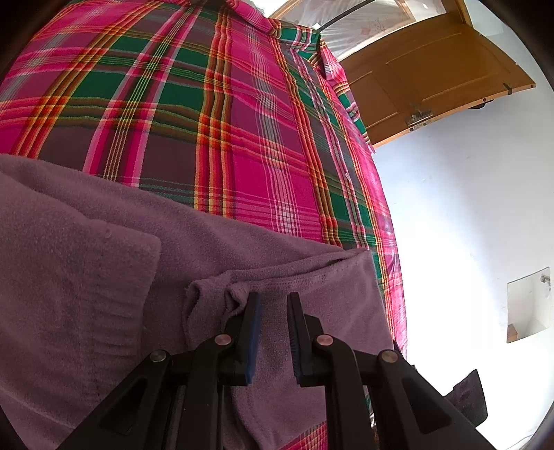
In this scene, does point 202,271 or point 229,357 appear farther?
point 202,271

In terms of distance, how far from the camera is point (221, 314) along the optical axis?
0.106 m

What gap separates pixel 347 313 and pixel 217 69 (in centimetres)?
27.8

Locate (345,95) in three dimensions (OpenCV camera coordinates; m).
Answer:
(0.174, -0.367, 0.413)

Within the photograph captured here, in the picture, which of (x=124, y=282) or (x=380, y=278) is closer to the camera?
(x=124, y=282)

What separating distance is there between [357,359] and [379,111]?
1458mm

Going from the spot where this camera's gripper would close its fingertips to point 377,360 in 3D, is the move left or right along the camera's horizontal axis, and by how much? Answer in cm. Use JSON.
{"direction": "right", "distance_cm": 4.1}

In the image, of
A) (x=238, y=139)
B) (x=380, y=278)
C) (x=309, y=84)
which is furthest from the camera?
(x=309, y=84)

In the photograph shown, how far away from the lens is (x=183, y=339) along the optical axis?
9.6 centimetres

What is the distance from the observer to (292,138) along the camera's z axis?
0.220 meters

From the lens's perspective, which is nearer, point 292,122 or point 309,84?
point 292,122

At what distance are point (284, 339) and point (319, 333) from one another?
44mm

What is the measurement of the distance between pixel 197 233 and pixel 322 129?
27.2 centimetres

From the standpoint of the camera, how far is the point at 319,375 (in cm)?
6.7

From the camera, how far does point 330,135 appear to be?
0.981ft

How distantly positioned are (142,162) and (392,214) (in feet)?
4.877

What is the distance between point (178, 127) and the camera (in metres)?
0.126

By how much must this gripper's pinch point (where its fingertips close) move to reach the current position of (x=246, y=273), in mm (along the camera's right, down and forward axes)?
(-16, -18, -12)

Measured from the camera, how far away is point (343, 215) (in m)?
0.248

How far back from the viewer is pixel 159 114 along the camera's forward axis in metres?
0.117

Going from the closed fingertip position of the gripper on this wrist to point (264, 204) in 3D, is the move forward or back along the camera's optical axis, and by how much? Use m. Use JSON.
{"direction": "forward", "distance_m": 0.034}

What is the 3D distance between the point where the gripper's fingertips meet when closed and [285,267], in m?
0.021

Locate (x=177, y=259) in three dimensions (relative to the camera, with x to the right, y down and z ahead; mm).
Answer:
(-48, 8, 97)

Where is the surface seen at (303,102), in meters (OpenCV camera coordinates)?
(0.045, -0.218, 0.276)

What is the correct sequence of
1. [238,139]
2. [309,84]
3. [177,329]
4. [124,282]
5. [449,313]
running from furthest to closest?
[449,313], [309,84], [238,139], [177,329], [124,282]

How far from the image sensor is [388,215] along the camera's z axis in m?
0.396

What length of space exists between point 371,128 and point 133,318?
56.12 inches
